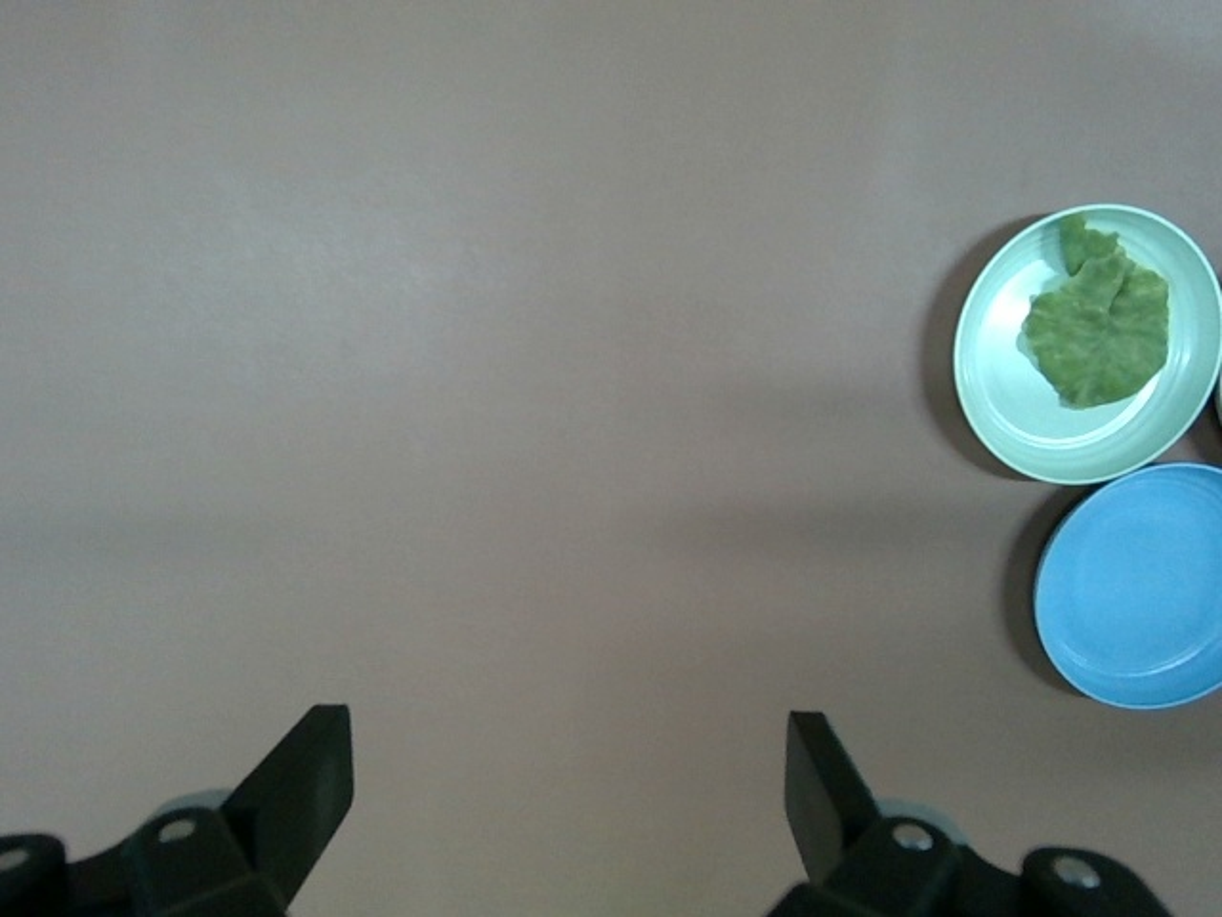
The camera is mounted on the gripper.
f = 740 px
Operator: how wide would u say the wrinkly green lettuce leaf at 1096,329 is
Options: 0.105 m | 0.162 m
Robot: 0.105 m
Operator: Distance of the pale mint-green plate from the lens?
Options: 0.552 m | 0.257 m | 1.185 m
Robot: 0.552 m
